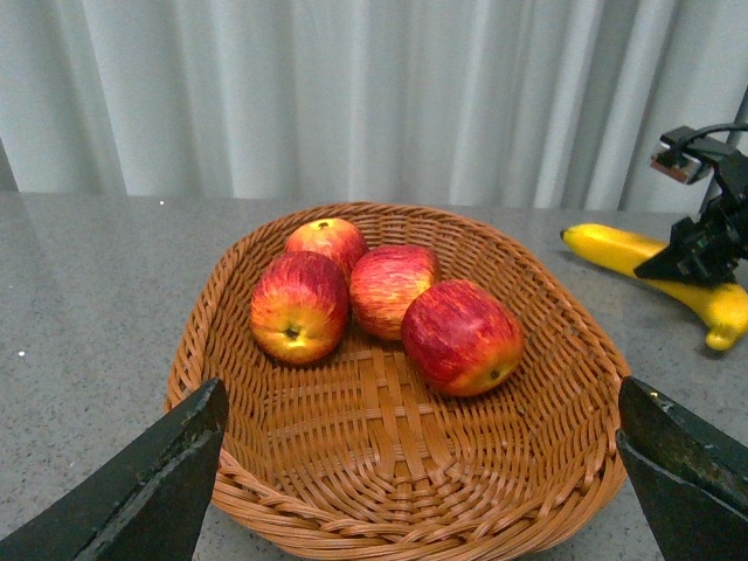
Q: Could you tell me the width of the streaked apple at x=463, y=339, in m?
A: ~0.071m.
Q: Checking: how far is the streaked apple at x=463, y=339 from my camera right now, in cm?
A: ~26.3cm.
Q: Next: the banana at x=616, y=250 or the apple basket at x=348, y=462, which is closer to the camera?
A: The apple basket.
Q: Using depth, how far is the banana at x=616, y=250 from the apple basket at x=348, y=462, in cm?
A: ~34.7cm.
